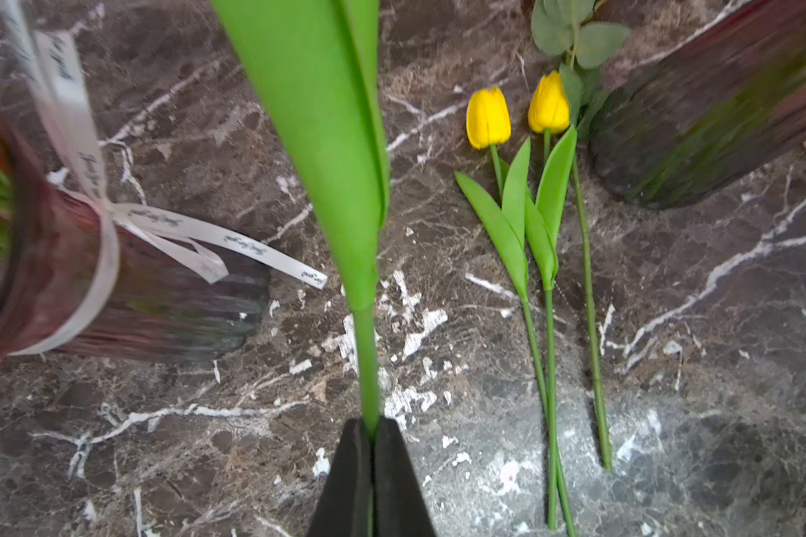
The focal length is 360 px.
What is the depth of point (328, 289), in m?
0.306
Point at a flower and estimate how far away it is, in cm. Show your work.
Pixel: (488, 124)
Endpoints: (479, 89), (492, 144)
Apparent span = √((492 − 479)² + (144 − 89)²) = 57 px
True span ≈ 4.3 cm
Distance = focal length × true span ÷ apparent span = 360 × 4.3 ÷ 57 = 27.2 cm
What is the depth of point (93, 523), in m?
0.281
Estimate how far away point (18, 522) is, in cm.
28.4
